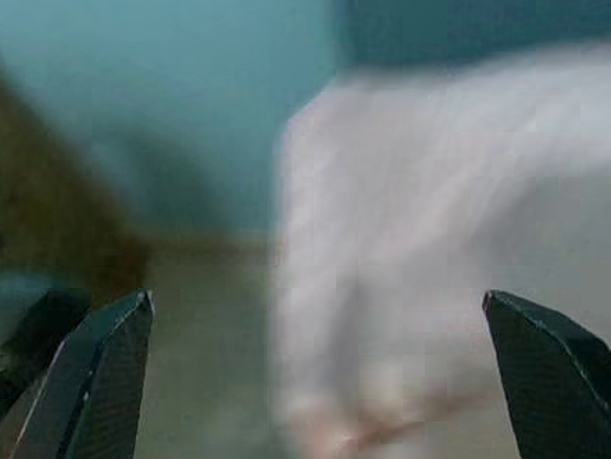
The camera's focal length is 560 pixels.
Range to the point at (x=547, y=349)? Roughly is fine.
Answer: 92 millimetres.
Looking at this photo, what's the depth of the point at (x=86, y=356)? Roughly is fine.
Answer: 80 millimetres.
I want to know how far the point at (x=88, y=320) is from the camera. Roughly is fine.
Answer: 92 millimetres.
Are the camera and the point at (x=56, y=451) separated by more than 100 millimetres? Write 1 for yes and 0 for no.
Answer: 0
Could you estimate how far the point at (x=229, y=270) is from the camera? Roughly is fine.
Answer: 830 millimetres.
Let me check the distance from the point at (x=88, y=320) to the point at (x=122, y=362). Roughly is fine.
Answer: 10 millimetres.
